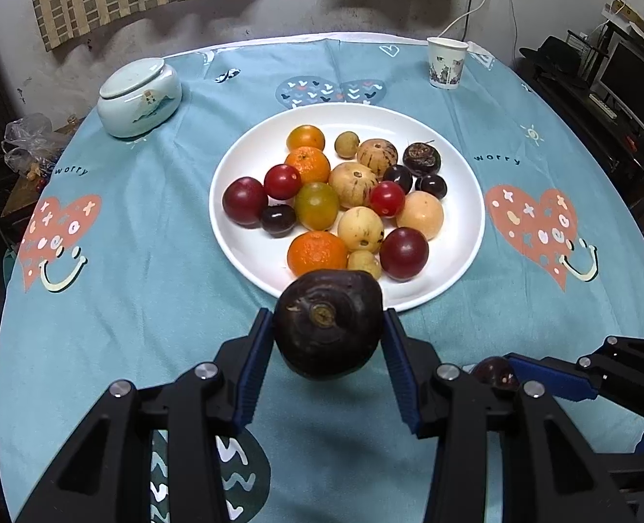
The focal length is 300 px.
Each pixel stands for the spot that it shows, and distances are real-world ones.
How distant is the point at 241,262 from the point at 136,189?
0.610ft

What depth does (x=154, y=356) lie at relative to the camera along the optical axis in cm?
20.5

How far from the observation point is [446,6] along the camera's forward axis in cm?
73.7

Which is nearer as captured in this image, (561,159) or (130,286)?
(130,286)

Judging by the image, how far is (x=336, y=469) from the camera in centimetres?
17.3

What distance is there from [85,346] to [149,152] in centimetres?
24.6

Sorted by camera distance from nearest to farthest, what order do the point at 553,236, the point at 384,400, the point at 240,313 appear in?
the point at 384,400 → the point at 240,313 → the point at 553,236

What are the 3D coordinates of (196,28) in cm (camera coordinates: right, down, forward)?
(-45.0, -80.6, 74.4)

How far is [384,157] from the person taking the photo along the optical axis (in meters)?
0.267

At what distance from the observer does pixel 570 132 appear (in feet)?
1.205

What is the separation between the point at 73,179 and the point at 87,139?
0.305 ft

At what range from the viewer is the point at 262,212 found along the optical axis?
243mm

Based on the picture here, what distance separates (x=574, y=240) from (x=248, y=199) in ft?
1.210

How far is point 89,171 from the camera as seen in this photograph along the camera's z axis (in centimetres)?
30.5

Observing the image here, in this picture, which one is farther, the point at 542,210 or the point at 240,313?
the point at 542,210

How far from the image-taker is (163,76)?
314mm

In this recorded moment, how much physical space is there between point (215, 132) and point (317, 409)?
331 millimetres

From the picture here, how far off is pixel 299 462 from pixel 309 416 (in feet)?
0.121

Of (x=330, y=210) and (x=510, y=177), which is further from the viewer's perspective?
(x=510, y=177)

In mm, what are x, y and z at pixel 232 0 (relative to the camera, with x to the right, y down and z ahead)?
(-310, -865, 681)

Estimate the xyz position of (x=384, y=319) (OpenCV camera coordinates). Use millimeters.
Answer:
(25, 24, 117)

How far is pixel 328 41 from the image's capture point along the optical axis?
467mm

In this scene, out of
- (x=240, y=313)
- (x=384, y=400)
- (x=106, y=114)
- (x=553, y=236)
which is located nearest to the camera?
(x=384, y=400)
